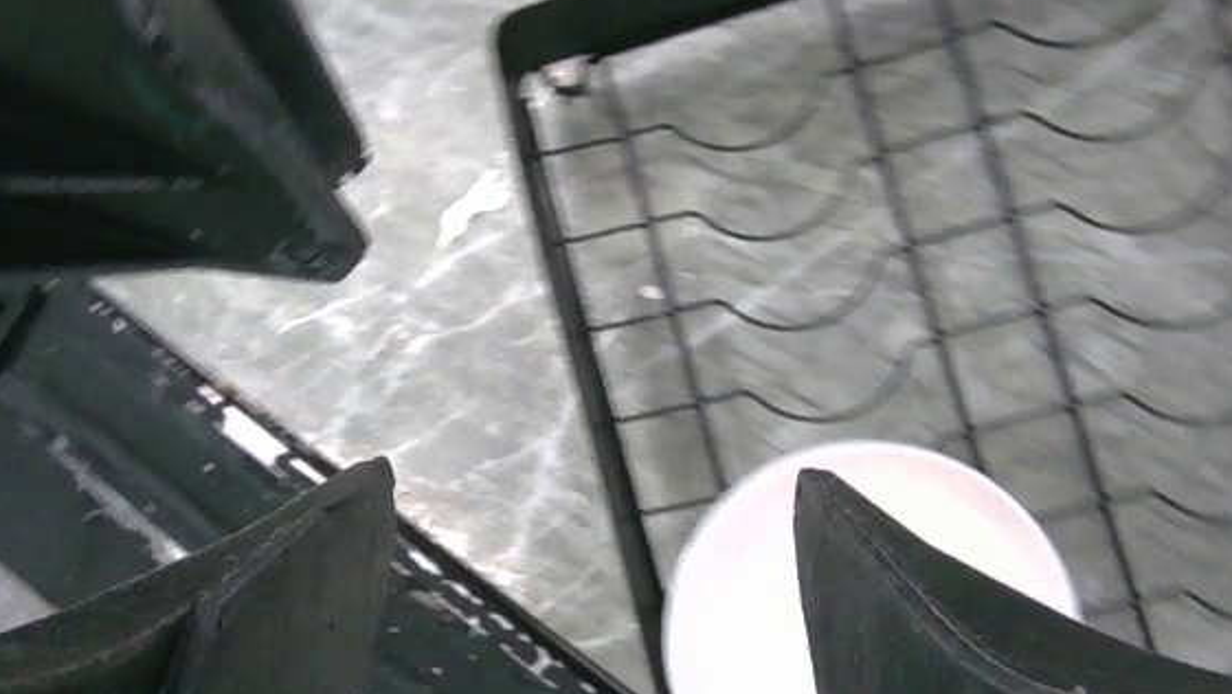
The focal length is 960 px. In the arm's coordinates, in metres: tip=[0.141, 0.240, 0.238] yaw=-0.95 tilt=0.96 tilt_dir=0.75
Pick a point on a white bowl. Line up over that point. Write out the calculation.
White bowl: at (743, 631)
Where the gripper would land: (719, 460)
Offset right in the image ≈ 0.015 m
Offset up in the image ≈ -0.048 m
Image right, in the arm's axes = (cos(yaw), sin(yaw)) = (cos(-0.95), sin(-0.95)) = (0.582, -0.813)
Image up, in the arm's axes = (-sin(yaw), cos(yaw)) = (0.813, 0.582)
Move = offset right * image right + offset up * image up = 0.015 * (0.582, -0.813) + (-0.048) * (0.813, 0.582) = (-0.030, -0.040) m
New position = tip + move = (0.141, 0.240) + (-0.030, -0.040) = (0.111, 0.200) m
Length of the move = sqrt((-0.030)^2 + (-0.040)^2) = 0.050 m
Already lined up (within 0.02 m)? 0.050 >= 0.02, so no
